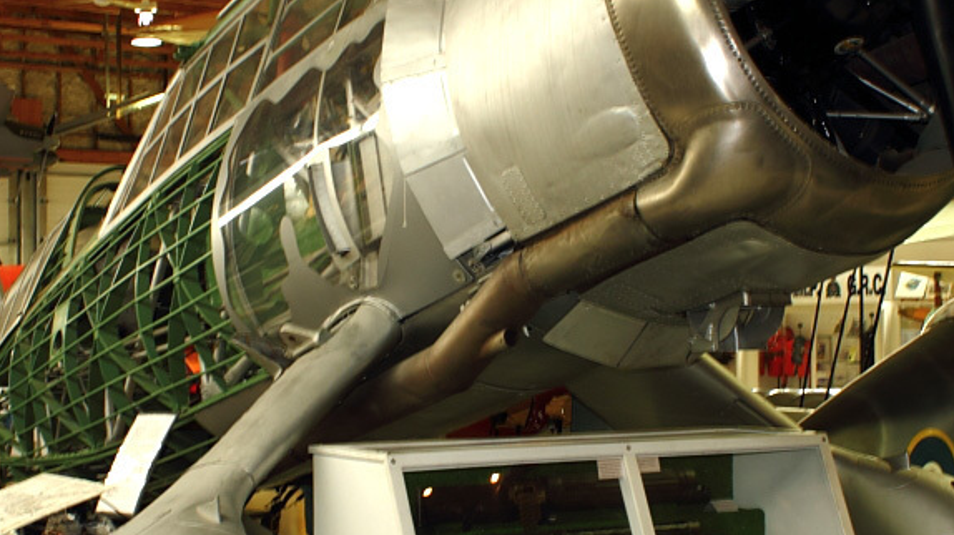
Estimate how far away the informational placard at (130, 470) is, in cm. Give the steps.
Endpoints: (156, 413), (112, 514)
True size ≈ 35.1 cm
Size in the image = √((156 − 112)² + (514 − 413)²) = 110 px
Focal length ≈ 1330 px
Depth = focal length × true size ÷ size in the image = 1330 × 35.1 ÷ 110 = 424.4 cm
